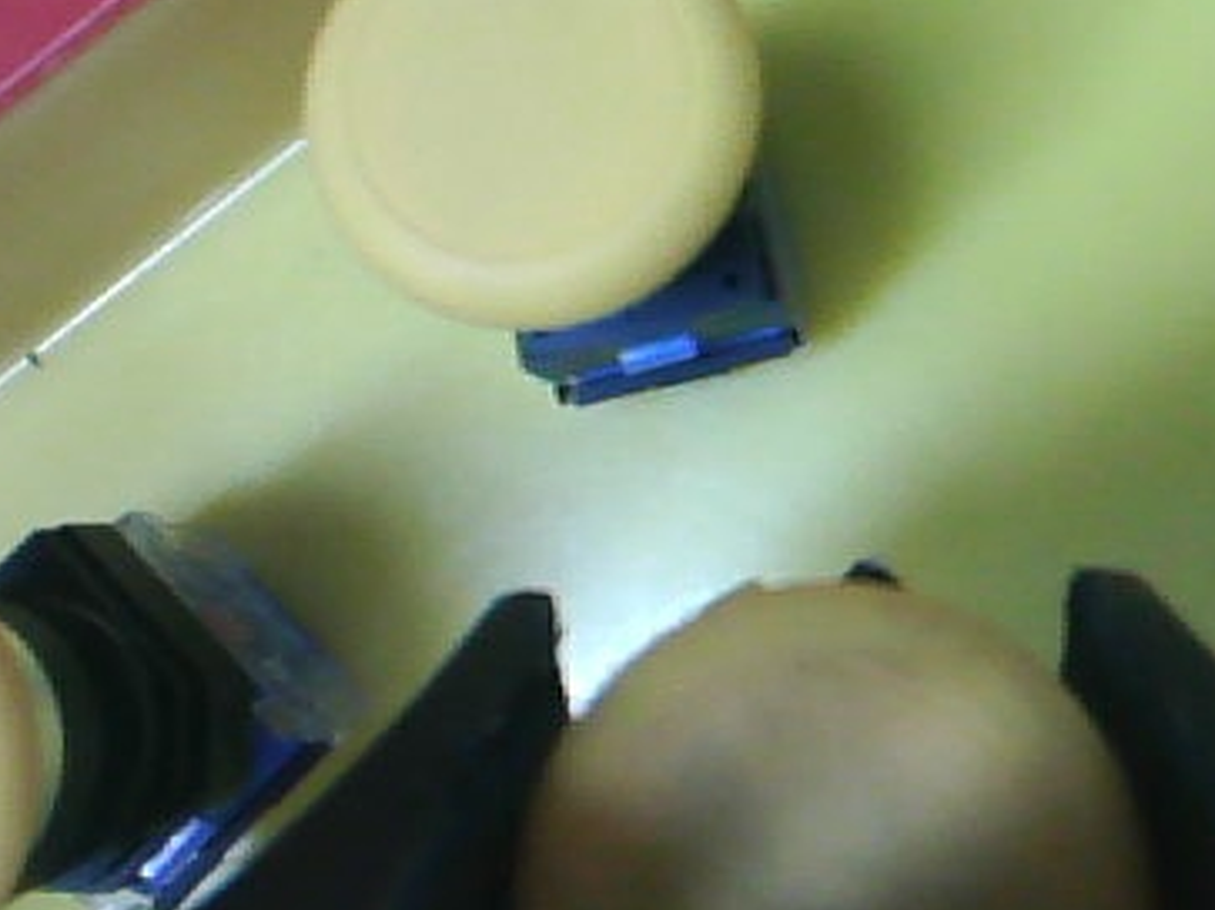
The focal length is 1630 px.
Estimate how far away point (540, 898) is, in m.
0.09
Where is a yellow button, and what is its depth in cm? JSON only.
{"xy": [537, 58], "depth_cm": 14.0}
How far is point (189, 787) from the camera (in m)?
0.17
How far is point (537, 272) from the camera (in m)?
0.14
